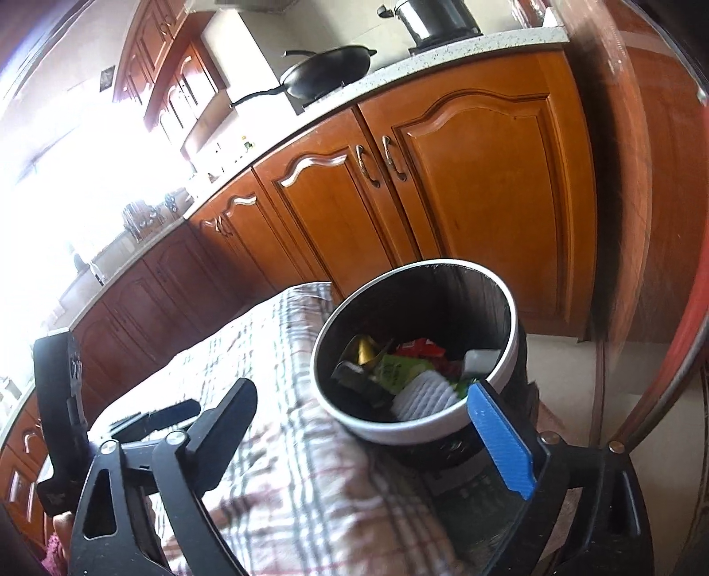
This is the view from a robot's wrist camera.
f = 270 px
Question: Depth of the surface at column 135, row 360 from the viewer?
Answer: Looks like 44.8 inches.

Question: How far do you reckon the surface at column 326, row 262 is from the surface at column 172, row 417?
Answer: Best guess: 30.8 inches.

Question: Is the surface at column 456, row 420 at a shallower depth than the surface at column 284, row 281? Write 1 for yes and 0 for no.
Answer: 1

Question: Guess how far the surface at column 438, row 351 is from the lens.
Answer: It's 12.3 inches away.

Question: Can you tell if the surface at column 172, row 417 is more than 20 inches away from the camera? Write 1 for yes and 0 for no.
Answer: 0

